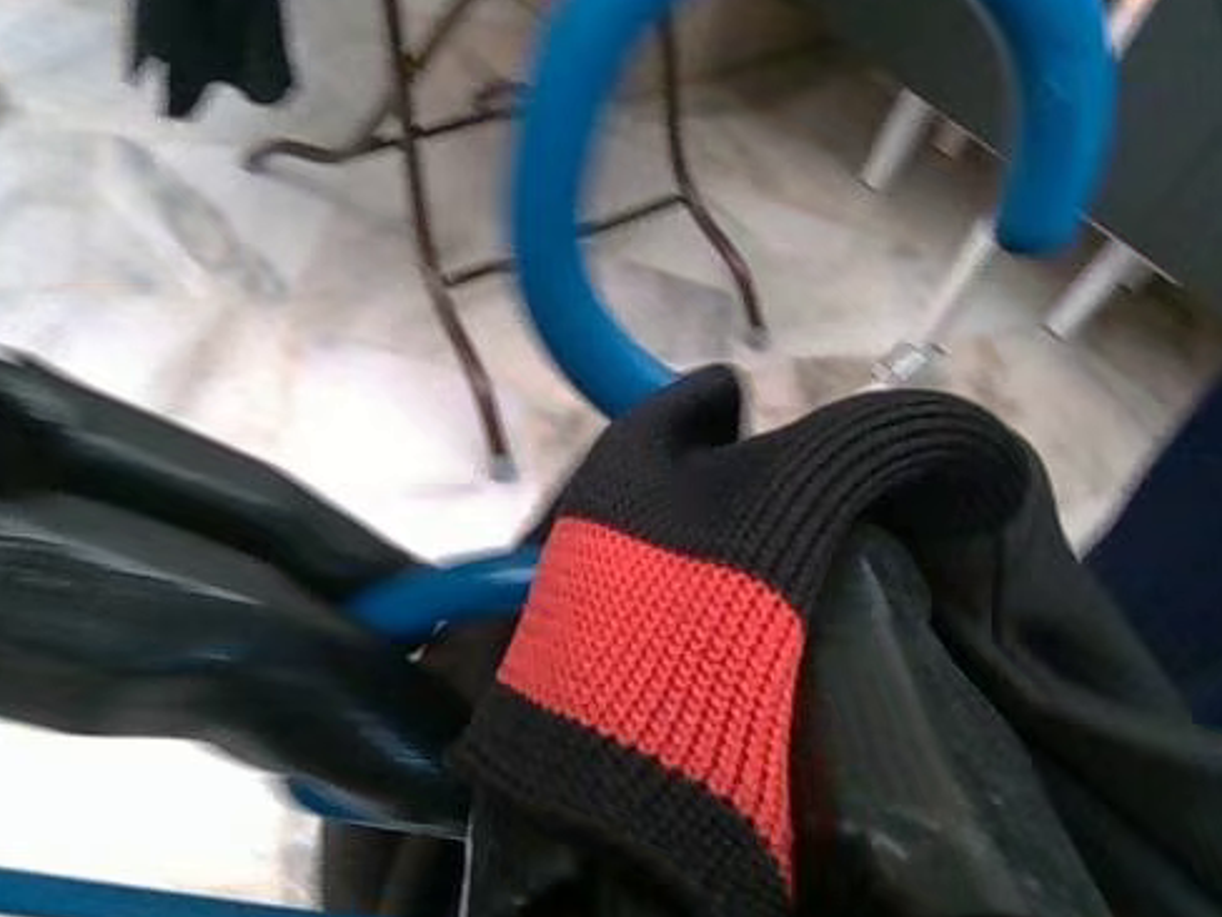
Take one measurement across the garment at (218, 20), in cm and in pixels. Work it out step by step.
Physical span: about 11.1 cm
Edge pixels: (133, 20), (281, 20)
Span in pixels = 281 - 133 = 148 px
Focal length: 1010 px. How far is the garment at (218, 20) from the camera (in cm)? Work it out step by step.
Depth = focal length * physical span / span in pixels = 1010 * 11.1 / 148 = 75.8 cm
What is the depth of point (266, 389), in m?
1.109
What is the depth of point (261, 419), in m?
1.083
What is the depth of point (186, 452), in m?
0.131
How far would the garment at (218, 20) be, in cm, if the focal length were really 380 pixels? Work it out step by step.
Depth = focal length * physical span / span in pixels = 380 * 11.1 / 148 = 28.5 cm
